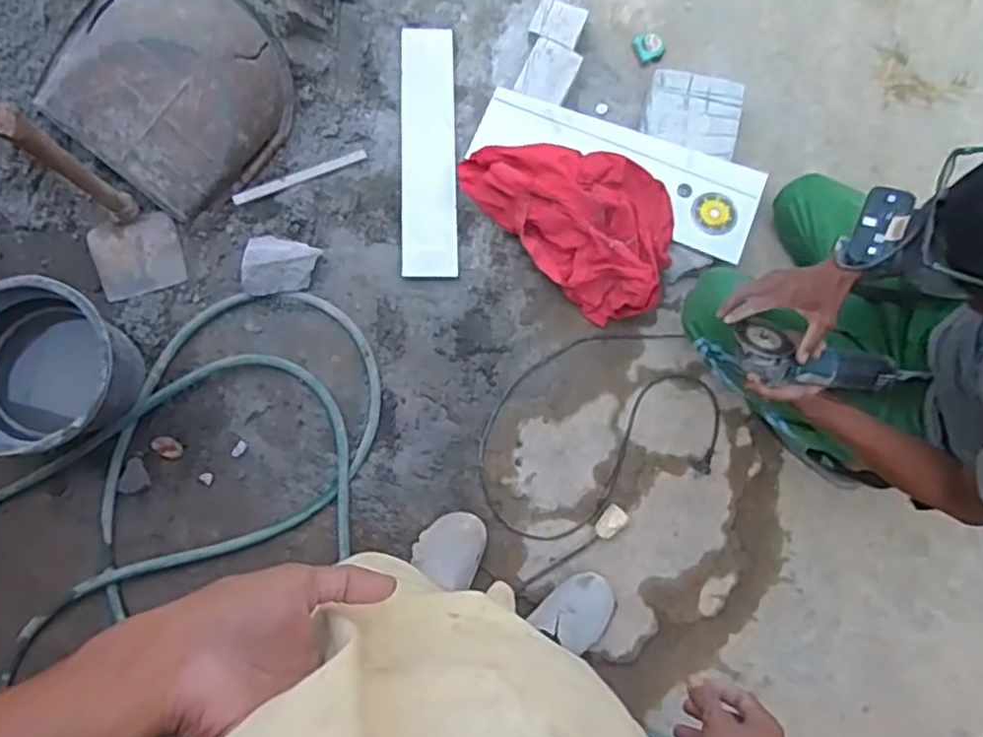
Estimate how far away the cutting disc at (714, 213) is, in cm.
144.5
